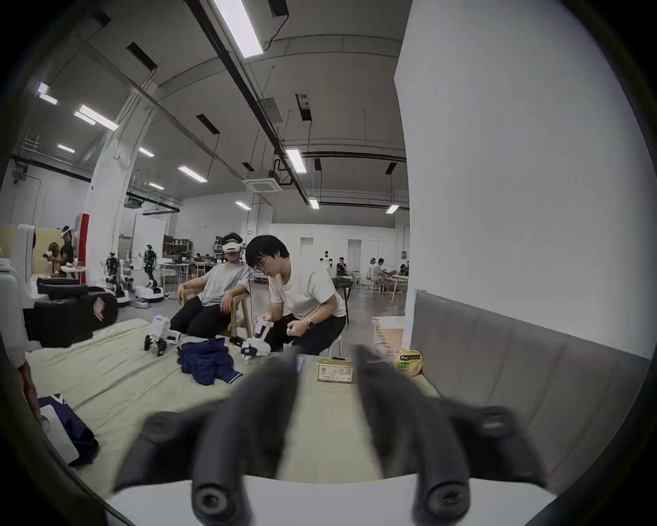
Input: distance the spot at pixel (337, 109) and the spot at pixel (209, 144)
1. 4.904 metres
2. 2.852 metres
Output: 1
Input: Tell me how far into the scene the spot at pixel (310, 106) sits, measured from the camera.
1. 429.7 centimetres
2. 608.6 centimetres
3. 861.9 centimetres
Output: 1
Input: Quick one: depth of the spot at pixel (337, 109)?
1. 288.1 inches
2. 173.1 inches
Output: 2
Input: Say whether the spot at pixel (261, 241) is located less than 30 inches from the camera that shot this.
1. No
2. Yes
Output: 1
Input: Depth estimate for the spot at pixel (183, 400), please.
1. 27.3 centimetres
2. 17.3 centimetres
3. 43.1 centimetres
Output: 3
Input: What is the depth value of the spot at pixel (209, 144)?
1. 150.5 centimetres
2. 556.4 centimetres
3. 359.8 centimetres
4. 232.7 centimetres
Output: 2
